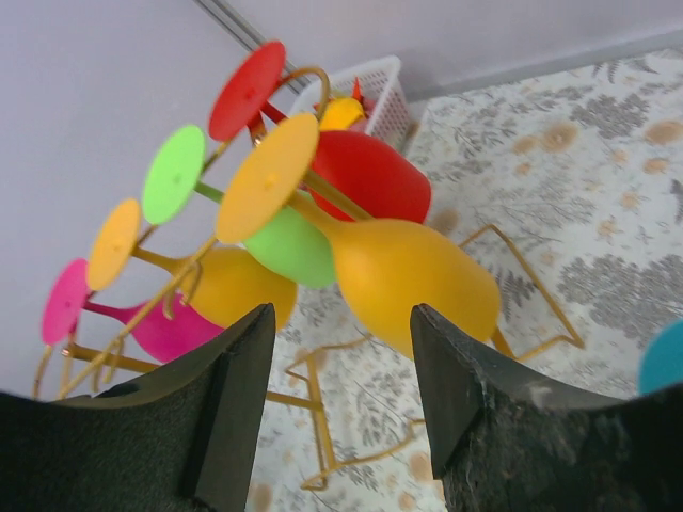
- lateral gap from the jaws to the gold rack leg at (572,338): 21.8cm right
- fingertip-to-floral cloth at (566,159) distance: 44.6cm
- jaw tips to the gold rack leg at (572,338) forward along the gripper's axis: 11.7cm
